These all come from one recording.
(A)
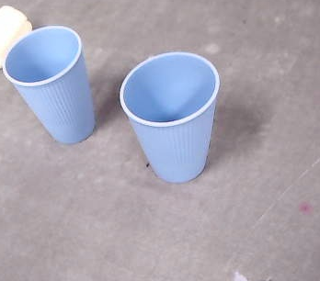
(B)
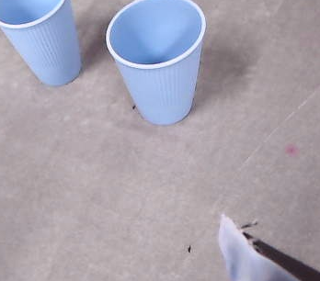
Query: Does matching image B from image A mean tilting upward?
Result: no
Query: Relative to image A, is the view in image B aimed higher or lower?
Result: lower
